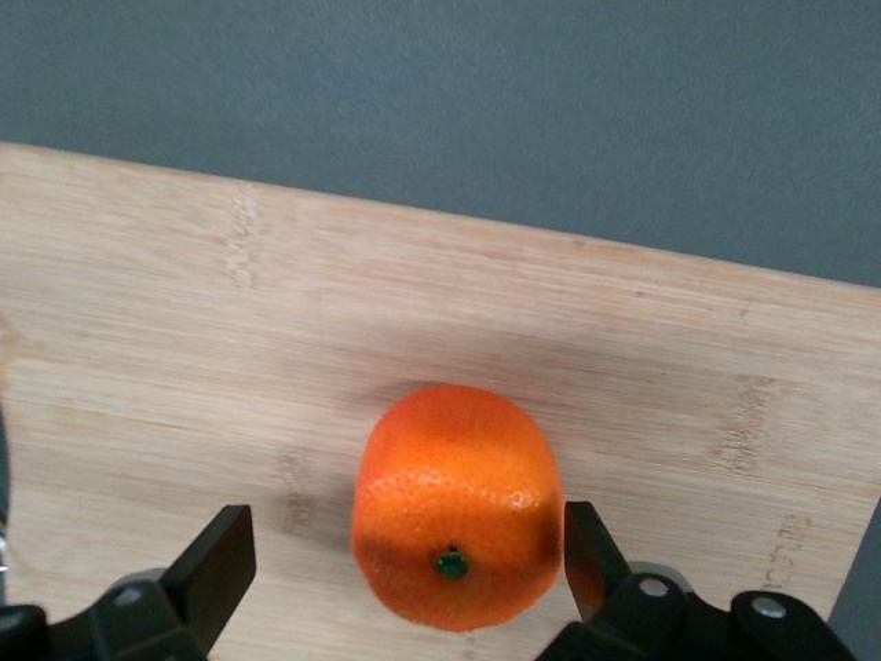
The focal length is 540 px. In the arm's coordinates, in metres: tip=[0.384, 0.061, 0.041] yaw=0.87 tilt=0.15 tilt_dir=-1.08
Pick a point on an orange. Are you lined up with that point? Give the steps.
Orange: pixel (457, 517)
Where the gripper would land: (411, 538)
Gap right in the picture ≈ 0.016 m
Gap up in the picture ≈ 0.019 m
Picture right, in the arm's axes = (cos(yaw), sin(yaw)) = (cos(0.87), sin(0.87)) = (0.645, 0.764)
Picture up, in the arm's axes = (-sin(yaw), cos(yaw)) = (-0.764, 0.645)
Move = gap right × picture right + gap up × picture up = 0.016 × (0.645, 0.764) + 0.019 × (-0.764, 0.645) = (-0.004, 0.024) m
Target = tip + move = (0.384, 0.061) + (-0.004, 0.024) = (0.380, 0.085) m
Length of the move = √((-0.004)² + 0.024²) = 0.024 m
Lined up (within 0.02 m)? 0.024 ≥ 0.02, so no
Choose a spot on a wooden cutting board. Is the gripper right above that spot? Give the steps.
Wooden cutting board: pixel (212, 336)
Where the gripper would land: (411, 538)
Gap right in the picture ≈ -0.073 m
Gap up in the picture ≈ 0.056 m
Picture right, in the arm's axes = (cos(yaw), sin(yaw)) = (cos(0.87), sin(0.87)) = (0.645, 0.764)
Picture up, in the arm's axes = (-sin(yaw), cos(yaw)) = (-0.764, 0.645)
Move = gap right × picture right + gap up × picture up = -0.073 × (0.645, 0.764) + 0.056 × (-0.764, 0.645) = (-0.090, -0.020) m
Target = tip + move = (0.384, 0.061) + (-0.090, -0.020) = (0.294, 0.041) m
Length of the move = √((-0.090)² + (-0.020)²) = 0.092 m
Lined up (within 0.02 m)? 0.092 ≥ 0.02, so no
